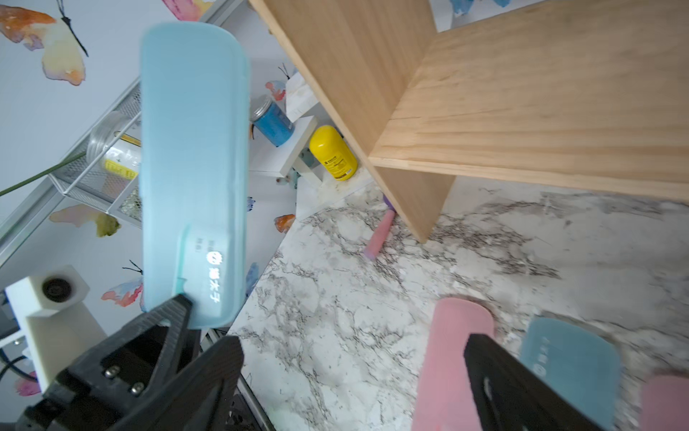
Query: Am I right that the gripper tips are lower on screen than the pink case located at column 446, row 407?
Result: No
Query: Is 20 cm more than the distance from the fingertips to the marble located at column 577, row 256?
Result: No
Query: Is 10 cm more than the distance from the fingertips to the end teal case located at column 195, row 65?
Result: No
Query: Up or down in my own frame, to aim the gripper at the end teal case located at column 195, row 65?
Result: Up
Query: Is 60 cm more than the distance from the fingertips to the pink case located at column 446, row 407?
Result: Yes
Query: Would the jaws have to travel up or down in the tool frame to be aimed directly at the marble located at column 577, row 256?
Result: Down
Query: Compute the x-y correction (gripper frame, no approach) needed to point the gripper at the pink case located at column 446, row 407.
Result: 11.8 cm right and 24.6 cm down
